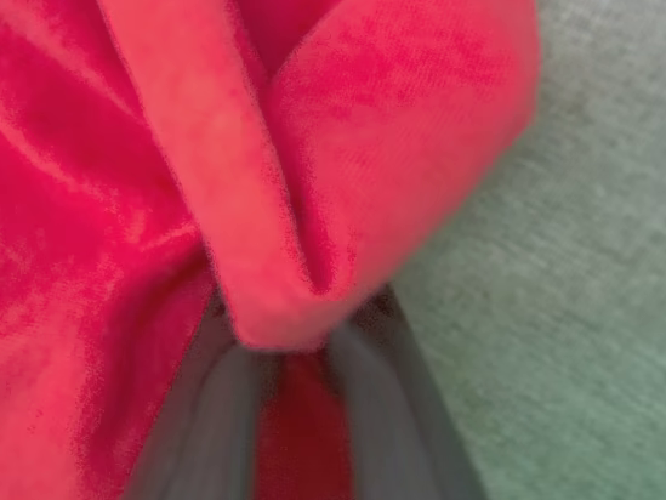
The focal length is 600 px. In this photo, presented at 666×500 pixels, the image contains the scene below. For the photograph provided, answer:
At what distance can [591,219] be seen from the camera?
0.088 m

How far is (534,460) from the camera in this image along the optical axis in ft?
0.318

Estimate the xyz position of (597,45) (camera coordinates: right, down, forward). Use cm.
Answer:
(3.8, -2.9, 8.4)

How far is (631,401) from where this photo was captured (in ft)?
0.303

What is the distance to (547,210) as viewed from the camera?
3.51 inches

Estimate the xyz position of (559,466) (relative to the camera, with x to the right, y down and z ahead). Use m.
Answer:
(0.035, 0.033, 0.096)

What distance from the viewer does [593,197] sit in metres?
0.088

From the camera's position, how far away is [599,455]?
95 millimetres

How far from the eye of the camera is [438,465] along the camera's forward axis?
0.064 metres

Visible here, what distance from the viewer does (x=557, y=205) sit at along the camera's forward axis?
0.089m

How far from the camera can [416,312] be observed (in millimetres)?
96

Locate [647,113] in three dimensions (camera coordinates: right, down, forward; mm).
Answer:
(44, -19, 84)

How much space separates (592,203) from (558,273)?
0.011 metres
